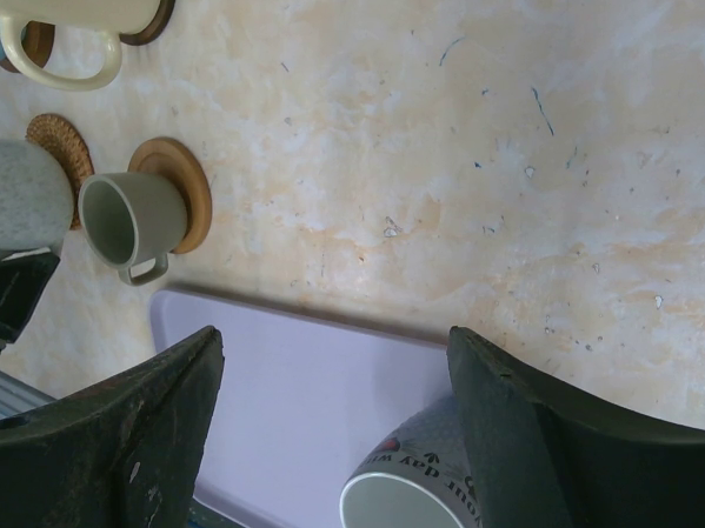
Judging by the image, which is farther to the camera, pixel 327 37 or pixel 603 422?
pixel 327 37

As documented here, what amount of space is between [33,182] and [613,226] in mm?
410

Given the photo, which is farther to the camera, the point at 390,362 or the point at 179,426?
the point at 390,362

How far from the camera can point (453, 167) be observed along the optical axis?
24.4 cm

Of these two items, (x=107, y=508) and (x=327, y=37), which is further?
(x=327, y=37)

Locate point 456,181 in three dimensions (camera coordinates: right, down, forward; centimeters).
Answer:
(5.5, -4.4, 24.5)

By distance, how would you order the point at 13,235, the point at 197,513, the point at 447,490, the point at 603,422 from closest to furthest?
the point at 603,422
the point at 447,490
the point at 13,235
the point at 197,513

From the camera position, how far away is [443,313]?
27.0 centimetres

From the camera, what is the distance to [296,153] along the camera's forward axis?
0.292 m

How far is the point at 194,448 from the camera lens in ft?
0.387

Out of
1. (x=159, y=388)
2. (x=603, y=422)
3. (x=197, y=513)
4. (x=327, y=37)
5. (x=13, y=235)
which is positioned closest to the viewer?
(x=603, y=422)

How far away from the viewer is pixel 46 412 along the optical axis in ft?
0.261

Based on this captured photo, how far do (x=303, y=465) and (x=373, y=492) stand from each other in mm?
171

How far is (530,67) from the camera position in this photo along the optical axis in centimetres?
21.4

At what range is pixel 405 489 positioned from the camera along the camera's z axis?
200 mm

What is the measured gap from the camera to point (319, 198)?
292mm

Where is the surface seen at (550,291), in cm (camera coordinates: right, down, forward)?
(10.1, 1.4, 23.6)

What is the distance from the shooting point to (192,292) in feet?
1.244

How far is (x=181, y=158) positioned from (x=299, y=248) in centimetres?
11.4

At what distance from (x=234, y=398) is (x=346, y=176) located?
219 millimetres

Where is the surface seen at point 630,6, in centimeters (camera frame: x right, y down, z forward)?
(11.4, -10.6, 19.0)

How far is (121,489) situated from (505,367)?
82 millimetres

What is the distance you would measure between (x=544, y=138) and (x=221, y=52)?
0.687 feet
